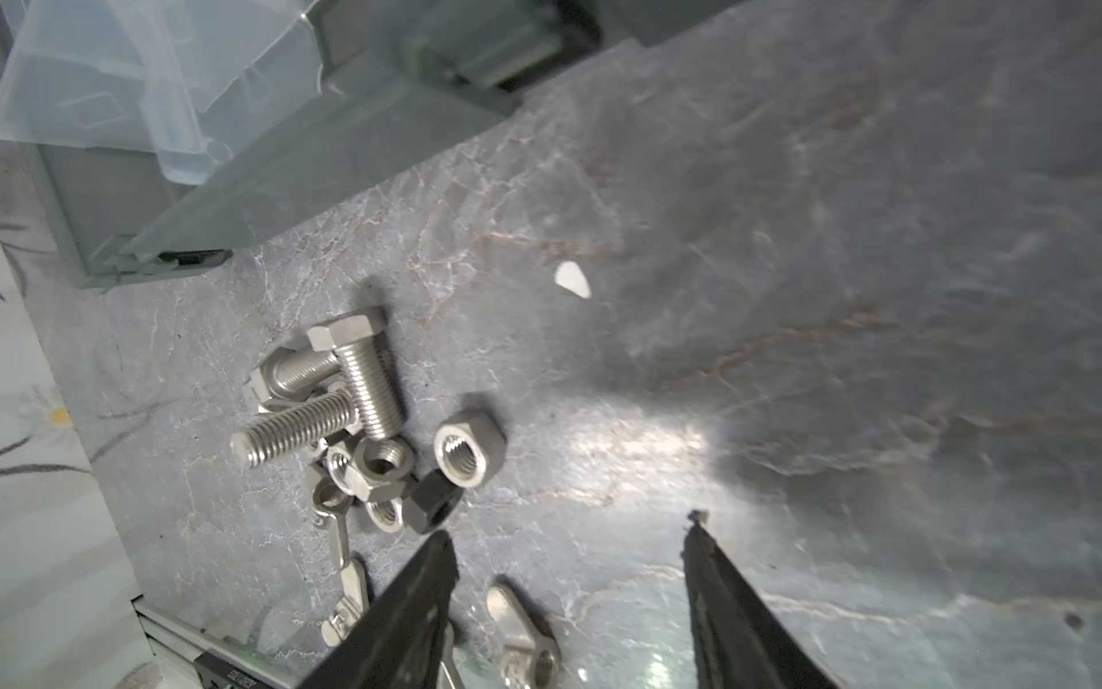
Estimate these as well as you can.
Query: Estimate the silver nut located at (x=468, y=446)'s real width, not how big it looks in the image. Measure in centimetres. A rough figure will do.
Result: approximately 3 cm
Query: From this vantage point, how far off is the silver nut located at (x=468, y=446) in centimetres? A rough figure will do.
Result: approximately 15 cm
